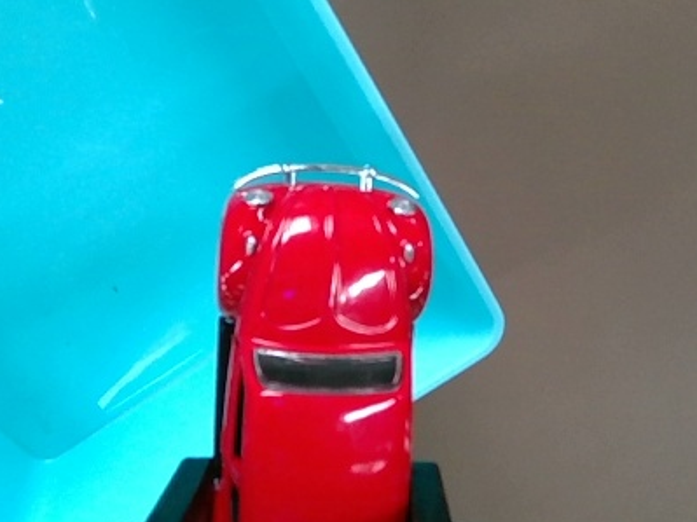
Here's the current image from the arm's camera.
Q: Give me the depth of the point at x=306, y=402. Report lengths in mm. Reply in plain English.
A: The depth is 127 mm.
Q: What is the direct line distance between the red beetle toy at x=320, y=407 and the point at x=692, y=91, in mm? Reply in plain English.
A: Estimated: 307 mm.
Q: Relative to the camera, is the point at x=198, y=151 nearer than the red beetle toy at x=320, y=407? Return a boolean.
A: False
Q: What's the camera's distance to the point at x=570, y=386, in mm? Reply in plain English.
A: About 409 mm from the camera.
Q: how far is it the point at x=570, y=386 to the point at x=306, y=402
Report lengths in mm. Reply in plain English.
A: They're about 319 mm apart.
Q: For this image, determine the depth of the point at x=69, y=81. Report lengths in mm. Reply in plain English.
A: The camera is 276 mm from the point at x=69, y=81.
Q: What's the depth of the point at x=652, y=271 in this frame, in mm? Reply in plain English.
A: 387 mm from the camera.
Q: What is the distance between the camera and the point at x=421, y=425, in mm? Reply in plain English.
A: I'd say 395 mm.
